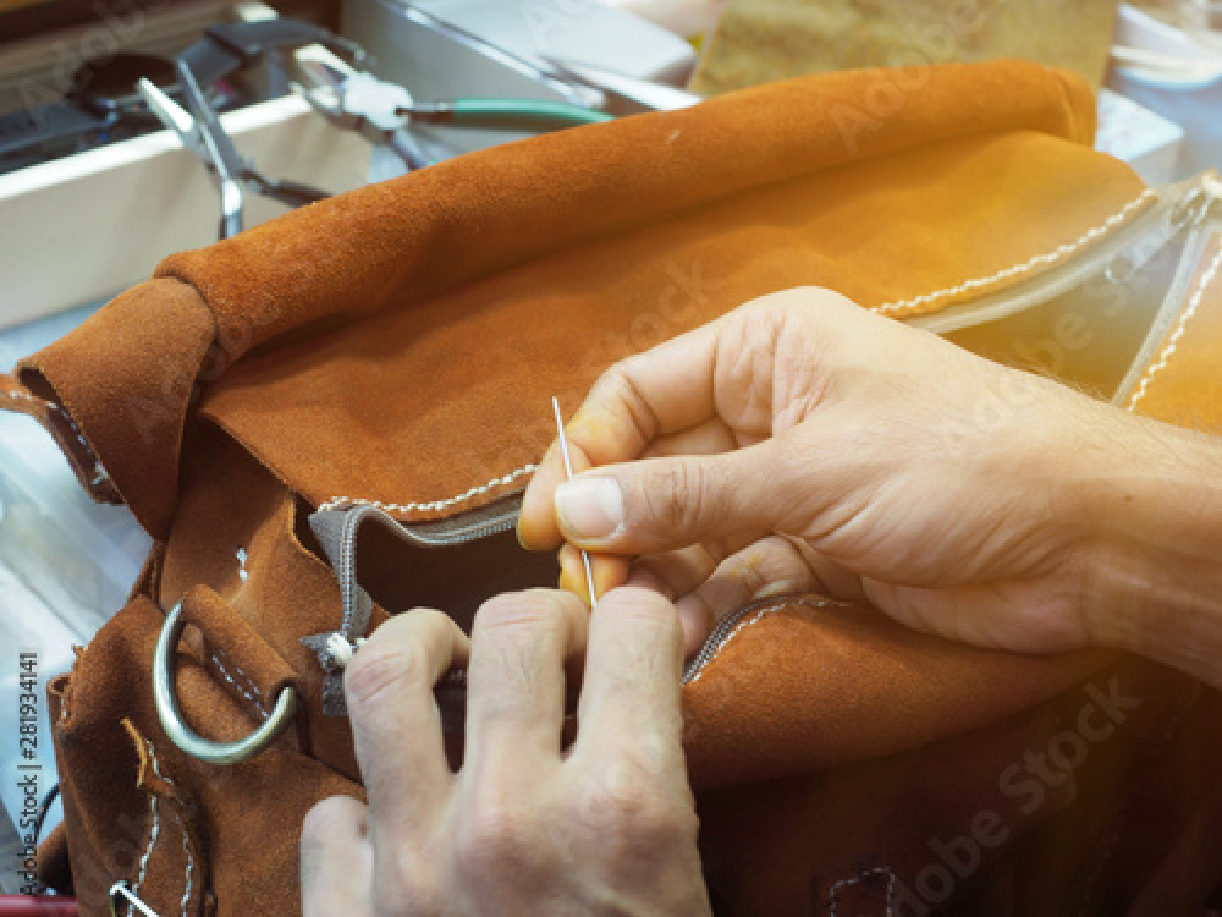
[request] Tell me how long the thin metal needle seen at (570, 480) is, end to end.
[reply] Around 2.1 inches
